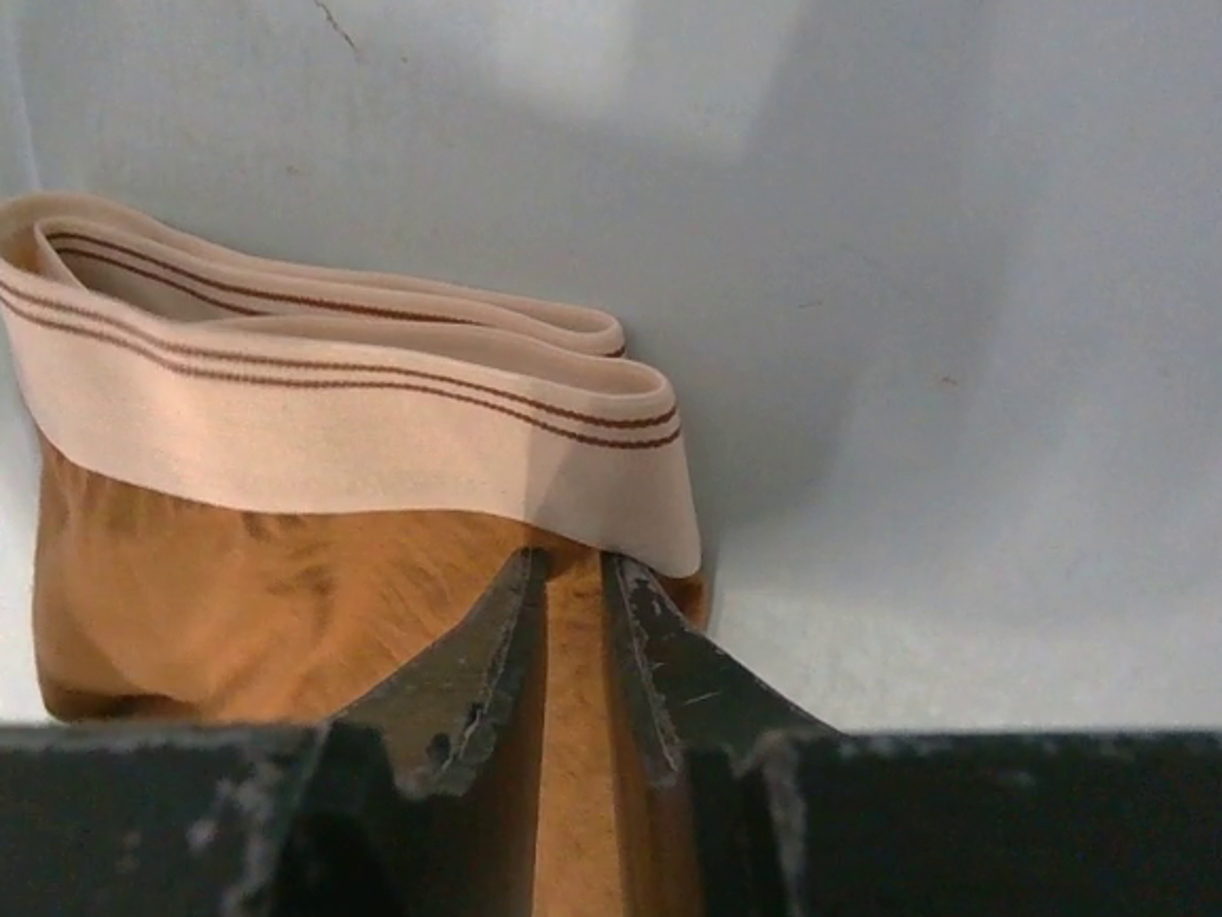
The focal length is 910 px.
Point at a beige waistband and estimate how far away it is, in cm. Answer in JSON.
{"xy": [261, 384], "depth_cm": 15.3}
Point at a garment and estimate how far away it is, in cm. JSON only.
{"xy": [329, 430], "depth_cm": 15.4}
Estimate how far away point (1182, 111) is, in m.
0.091
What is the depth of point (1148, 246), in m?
0.097
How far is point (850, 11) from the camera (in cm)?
10.3
